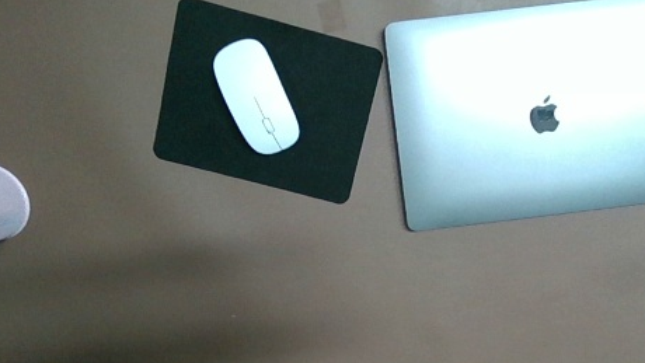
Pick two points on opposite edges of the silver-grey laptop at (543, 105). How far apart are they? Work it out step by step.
True size ~ 21.0 cm
Edges: (533, 8), (556, 214)
Size in the image = sqrt((556 - 533)**2 + (214 - 8)**2) = 207 px
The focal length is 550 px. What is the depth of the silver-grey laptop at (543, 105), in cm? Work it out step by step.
Depth = focal length * true size / size in the image = 550 * 21.0 / 207 = 55.8 cm
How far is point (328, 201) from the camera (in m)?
0.577
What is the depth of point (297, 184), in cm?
57.1
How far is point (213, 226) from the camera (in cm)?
57.8
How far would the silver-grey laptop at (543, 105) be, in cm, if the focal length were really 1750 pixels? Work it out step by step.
Depth = focal length * true size / size in the image = 1750 * 21.0 / 207 = 177.5 cm
